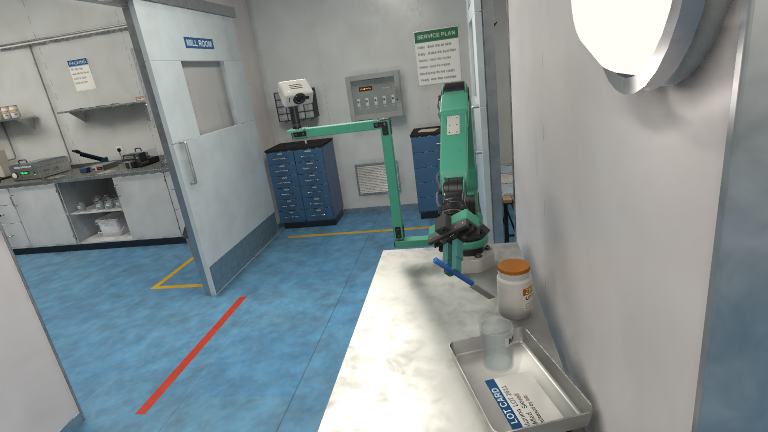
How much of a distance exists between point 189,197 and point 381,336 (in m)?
2.507

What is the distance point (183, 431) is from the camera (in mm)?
2087

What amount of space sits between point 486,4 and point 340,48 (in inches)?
85.15

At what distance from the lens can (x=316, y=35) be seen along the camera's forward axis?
4.414 metres

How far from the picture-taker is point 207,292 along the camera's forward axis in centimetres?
344.3

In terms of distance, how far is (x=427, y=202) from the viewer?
172.00 inches

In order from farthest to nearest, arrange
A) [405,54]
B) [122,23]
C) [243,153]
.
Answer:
[122,23] → [405,54] → [243,153]

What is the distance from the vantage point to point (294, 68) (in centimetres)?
455.4

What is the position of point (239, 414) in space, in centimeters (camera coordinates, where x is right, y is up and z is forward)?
(-70.9, -97.4, 214.7)

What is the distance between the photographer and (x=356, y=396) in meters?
0.937

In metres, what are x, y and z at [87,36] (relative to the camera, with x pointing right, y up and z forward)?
(-3.228, 1.954, 4.762)

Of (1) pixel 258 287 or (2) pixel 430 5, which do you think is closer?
(1) pixel 258 287

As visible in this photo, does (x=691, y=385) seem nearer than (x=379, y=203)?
Yes

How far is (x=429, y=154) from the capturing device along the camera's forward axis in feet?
13.798

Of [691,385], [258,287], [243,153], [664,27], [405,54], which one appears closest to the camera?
[664,27]

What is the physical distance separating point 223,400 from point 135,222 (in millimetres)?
3140

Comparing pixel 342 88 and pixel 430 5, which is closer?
pixel 430 5

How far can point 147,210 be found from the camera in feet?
15.060

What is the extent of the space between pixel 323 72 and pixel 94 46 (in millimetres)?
2584

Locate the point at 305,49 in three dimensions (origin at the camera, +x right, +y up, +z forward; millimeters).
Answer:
(-803, 1703, 4475)

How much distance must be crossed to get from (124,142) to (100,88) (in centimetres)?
62.9

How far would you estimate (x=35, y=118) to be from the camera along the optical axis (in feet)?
17.019

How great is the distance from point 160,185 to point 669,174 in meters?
4.787
